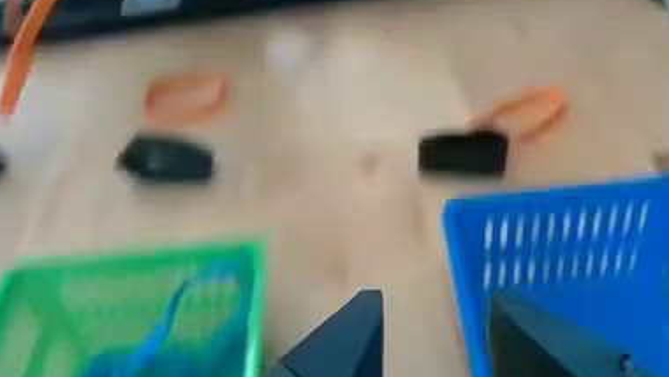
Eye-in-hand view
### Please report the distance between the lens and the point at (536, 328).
Maybe 83 millimetres.

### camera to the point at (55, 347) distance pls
The camera is 263 millimetres from the point at (55, 347).

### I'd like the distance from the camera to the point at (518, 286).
I'd say 266 millimetres.

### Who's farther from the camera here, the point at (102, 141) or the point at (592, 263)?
the point at (102, 141)

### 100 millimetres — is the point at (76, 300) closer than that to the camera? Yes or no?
No

